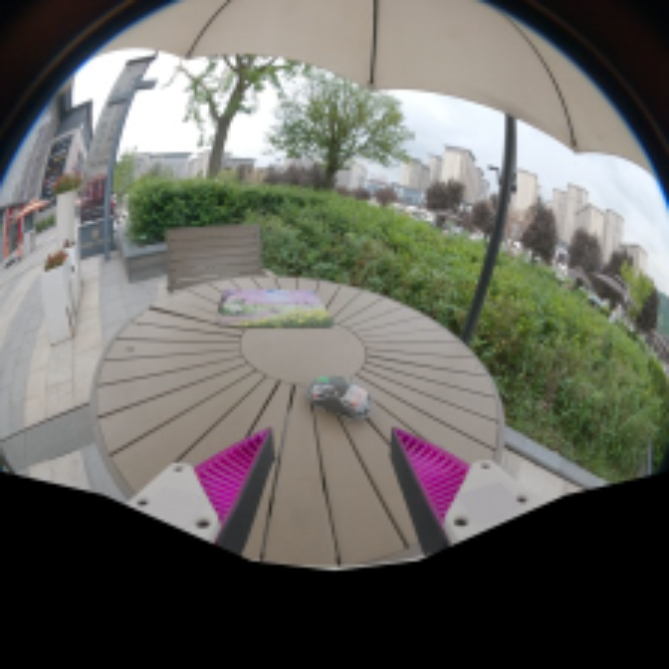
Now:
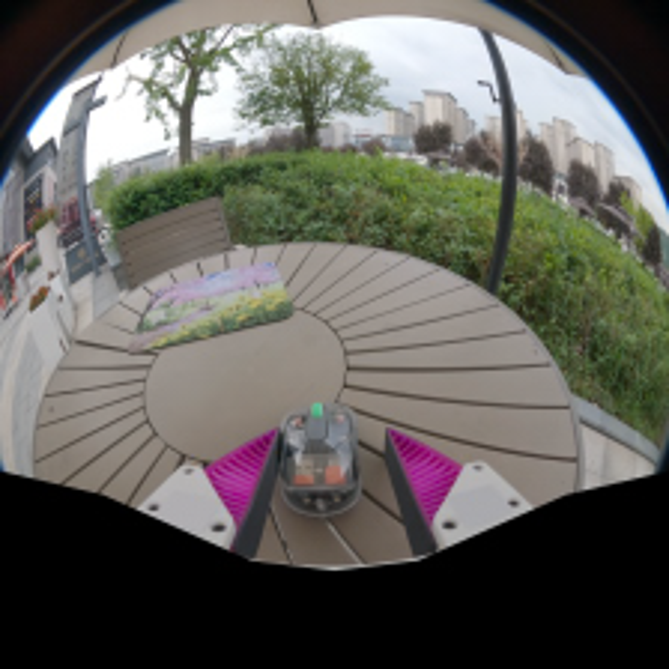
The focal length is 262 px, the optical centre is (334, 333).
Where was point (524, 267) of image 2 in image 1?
[500, 328]
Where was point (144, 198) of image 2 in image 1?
[171, 200]
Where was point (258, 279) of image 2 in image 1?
[306, 300]
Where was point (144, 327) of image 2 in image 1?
[225, 312]
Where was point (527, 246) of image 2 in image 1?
[507, 311]
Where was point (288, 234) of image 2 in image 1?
[297, 268]
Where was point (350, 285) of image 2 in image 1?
[367, 316]
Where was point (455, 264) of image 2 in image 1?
[440, 318]
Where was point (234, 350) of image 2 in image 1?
[301, 337]
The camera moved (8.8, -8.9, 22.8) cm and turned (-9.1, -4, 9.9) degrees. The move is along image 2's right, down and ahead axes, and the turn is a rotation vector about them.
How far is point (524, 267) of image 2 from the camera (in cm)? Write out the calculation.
In image 1: (500, 328)
Lens distortion: too large to triangulate
Depth ≈ 122.2 cm
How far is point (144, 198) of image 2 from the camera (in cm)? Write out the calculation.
In image 1: (171, 200)
Lens distortion: too large to triangulate
Depth ≈ 226.5 cm
